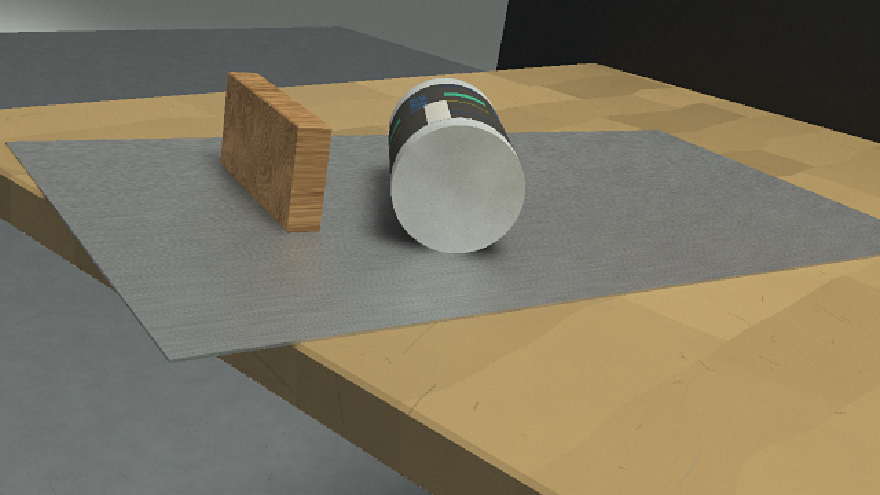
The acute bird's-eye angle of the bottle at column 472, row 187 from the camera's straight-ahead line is 7°.
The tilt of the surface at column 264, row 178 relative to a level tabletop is 90°.
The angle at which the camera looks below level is 21°.
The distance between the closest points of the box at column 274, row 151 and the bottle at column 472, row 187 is 32 mm.
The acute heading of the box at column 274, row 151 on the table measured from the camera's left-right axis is 61°.
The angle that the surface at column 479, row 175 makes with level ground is 90°.
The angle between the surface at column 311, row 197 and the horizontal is 90°.
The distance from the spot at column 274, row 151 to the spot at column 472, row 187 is 103 mm.
